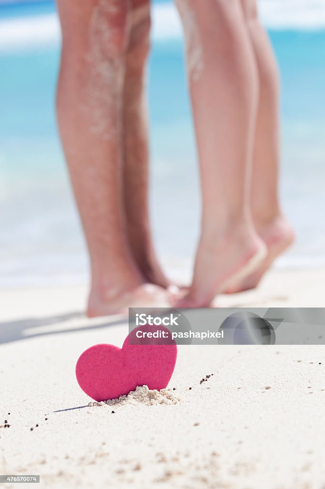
Along the camera's viewing axis, the pink heart at (125,367) is 82.8 cm out.
At its longest, the pink heart at (125,367) measures roughly 9.8 cm.
